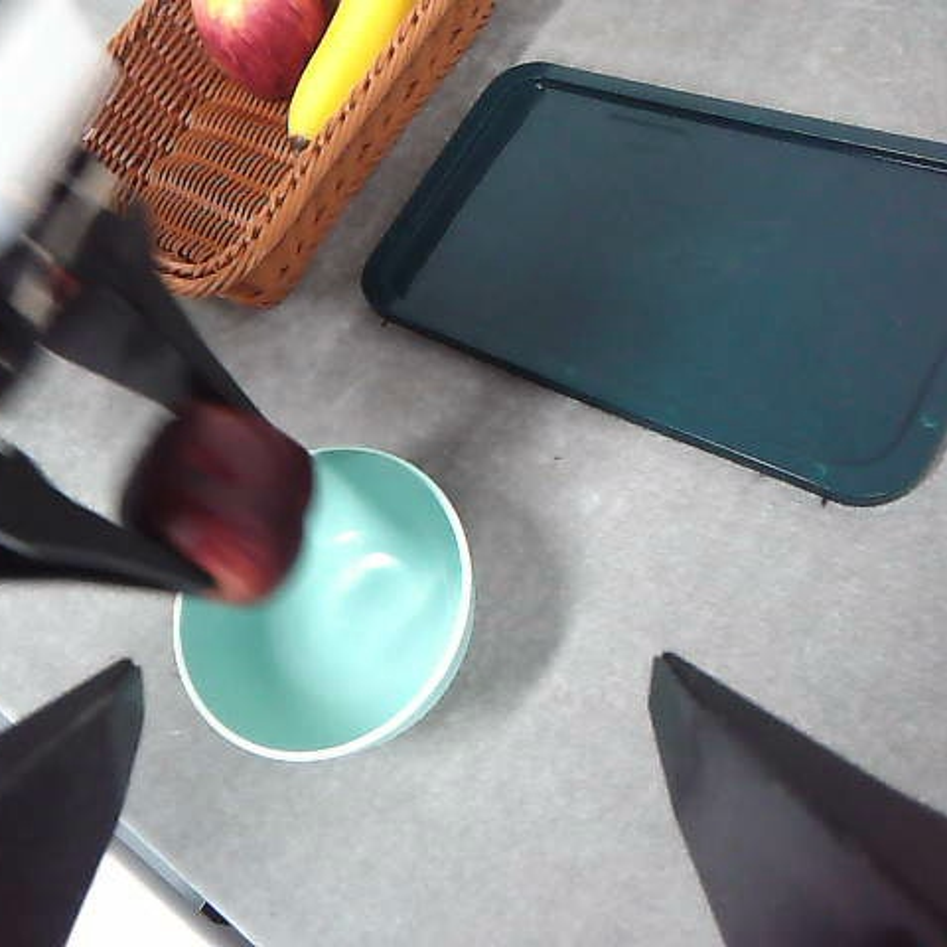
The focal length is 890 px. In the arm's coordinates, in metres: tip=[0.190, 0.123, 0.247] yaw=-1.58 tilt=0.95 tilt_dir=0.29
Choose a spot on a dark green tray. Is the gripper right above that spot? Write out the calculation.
Dark green tray: pixel (778, 287)
Going straight down, the gripper lands at: (638, 864)
Offset right in the picture ~ 0.086 m
Offset up in the picture ~ 0.217 m
Picture right, in the arm's axes = (cos(yaw), sin(yaw)) = (cos(-1.58), sin(-1.58)) = (-0.009, -1.000)
Picture up, in the arm's axes = (-sin(yaw), cos(yaw)) = (1.000, -0.009)
Move = offset right * picture right + offset up * picture up = 0.086 * (-0.009, -1.000) + 0.217 * (1.000, -0.009) = (0.216, -0.088) m
New position = tip + move = (0.190, 0.123) + (0.216, -0.088) = (0.406, 0.035) m
Length of the move = sqrt(0.216**2 + (-0.088)**2) = 0.233 m
Lined up (within 0.02 m)? 0.233 >= 0.02, so no
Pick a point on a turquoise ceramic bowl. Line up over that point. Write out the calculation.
Turquoise ceramic bowl: pixel (322, 671)
Going straight down, the gripper lands at: (638, 864)
Offset right in the picture ~ -0.120 m
Offset up in the picture ~ 0.077 m
Picture right, in the arm's axes = (cos(yaw), sin(yaw)) = (cos(-1.58), sin(-1.58)) = (-0.009, -1.000)
Picture up, in the arm's axes = (-sin(yaw), cos(yaw)) = (1.000, -0.009)
Move = offset right * picture right + offset up * picture up = -0.120 * (-0.009, -1.000) + 0.077 * (1.000, -0.009) = (0.078, 0.119) m
New position = tip + move = (0.190, 0.123) + (0.078, 0.119) = (0.268, 0.242) m
Length of the move = sqrt(0.078**2 + 0.119**2) = 0.142 m
Lined up to begin with (within 0.02 m)? 0.142 >= 0.02, so no
